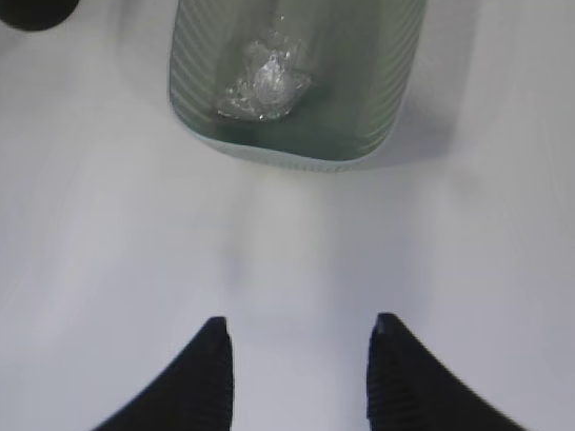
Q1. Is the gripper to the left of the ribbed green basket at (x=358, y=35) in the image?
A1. Yes

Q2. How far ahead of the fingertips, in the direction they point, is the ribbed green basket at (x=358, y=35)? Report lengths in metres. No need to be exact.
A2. 0.34 metres

